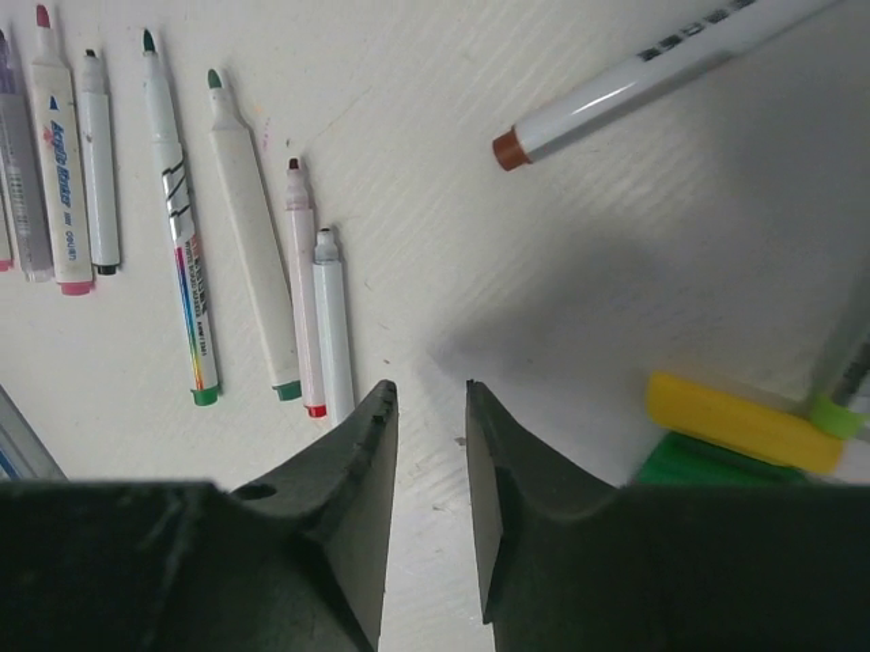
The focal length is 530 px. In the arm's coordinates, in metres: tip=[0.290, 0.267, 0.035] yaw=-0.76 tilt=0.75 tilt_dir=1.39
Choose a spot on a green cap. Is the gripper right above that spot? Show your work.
Green cap: at (288, 393)
Going straight down, the gripper lands at: (455, 374)
Offset right in the image ≈ -0.060 m
Offset up in the image ≈ -0.015 m
Image right, in the arm's axes = (cos(yaw), sin(yaw)) = (cos(-0.76), sin(-0.76)) = (0.725, -0.689)
Image up, in the arm's axes = (-sin(yaw), cos(yaw)) = (0.689, 0.725)
Move = offset right × image right + offset up × image up = -0.060 × (0.725, -0.689) + (-0.015) × (0.689, 0.725) = (-0.054, 0.030) m
Target = tip + move = (0.290, 0.267) + (-0.054, 0.030) = (0.236, 0.297) m
Distance to move = √((-0.054)² + 0.030²) = 0.062 m
Lined up (within 0.02 m)? 0.062 ≥ 0.02, so no
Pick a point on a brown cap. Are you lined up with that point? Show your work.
Brown cap: at (511, 156)
Going straight down, the gripper lands at: (455, 374)
Offset right in the image ≈ 0.018 m
Offset up in the image ≈ 0.064 m
Image right, in the arm's axes = (cos(yaw), sin(yaw)) = (cos(-0.76), sin(-0.76)) = (0.725, -0.689)
Image up, in the arm's axes = (-sin(yaw), cos(yaw)) = (0.689, 0.725)
Move = offset right × image right + offset up × image up = 0.018 × (0.725, -0.689) + 0.064 × (0.689, 0.725) = (0.057, 0.034) m
Target = tip + move = (0.290, 0.267) + (0.057, 0.034) = (0.347, 0.301) m
Distance to move = √(0.057² + 0.034²) = 0.066 m
Lined up (within 0.02 m)? 0.066 ≥ 0.02, so no
